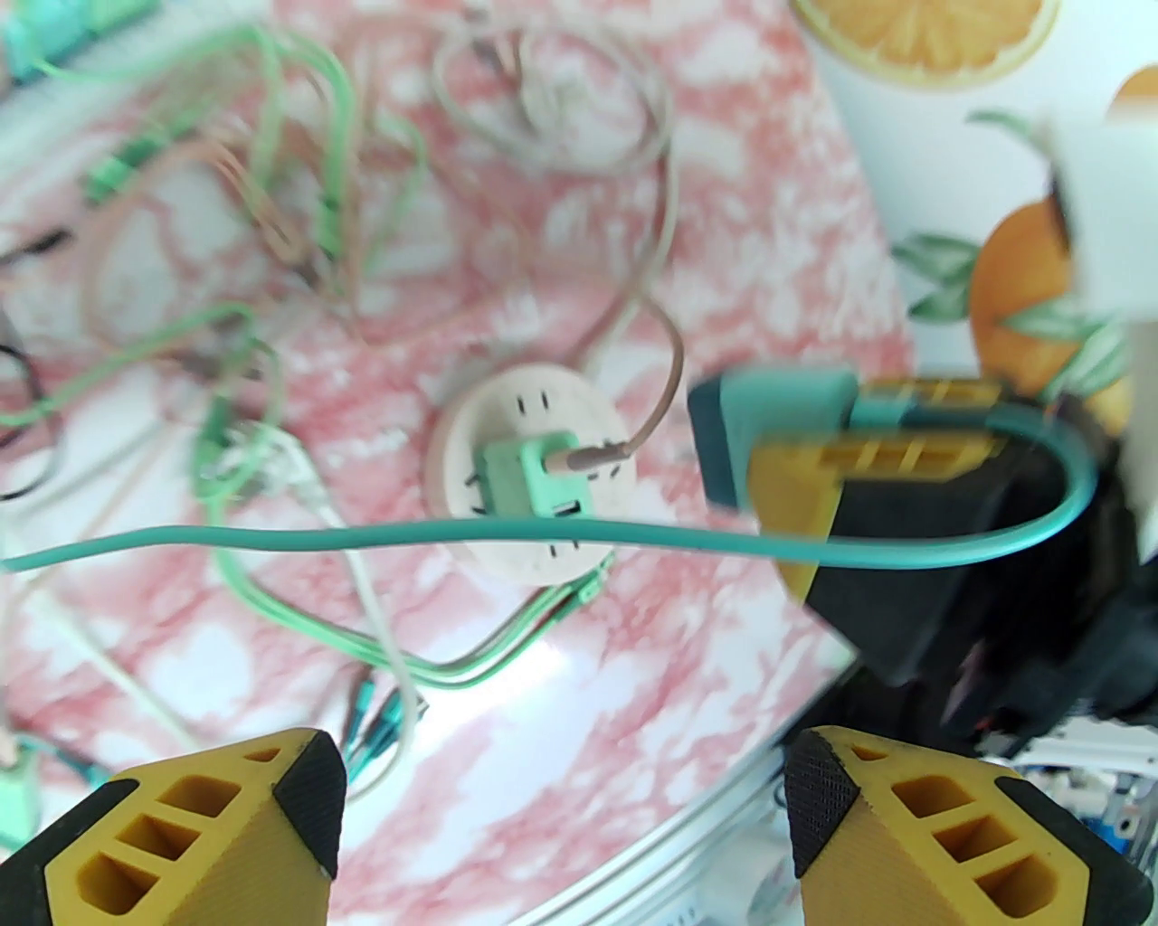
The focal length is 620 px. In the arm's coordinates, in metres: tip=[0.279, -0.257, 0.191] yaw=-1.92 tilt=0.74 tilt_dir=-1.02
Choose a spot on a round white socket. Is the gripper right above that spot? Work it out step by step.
Round white socket: at (532, 400)
Where the gripper would land: (320, 602)
Error right in the image ~ 0.089 m
Error up in the image ~ 0.091 m
Image right, in the arm's axes = (cos(yaw), sin(yaw)) = (cos(-1.92), sin(-1.92)) = (-0.342, -0.940)
Image up, in the arm's axes = (-sin(yaw), cos(yaw)) = (0.940, -0.342)
Move = error right * image right + error up * image up = 0.089 * (-0.342, -0.940) + 0.091 * (0.940, -0.342) = (0.055, -0.115) m
Goal = tip + move = (0.279, -0.257) + (0.055, -0.115) = (0.334, -0.372) m
Distance to move = sqrt(0.055**2 + (-0.115)**2) = 0.127 m
Lined up (within 0.02 m)? 0.127 >= 0.02, so no
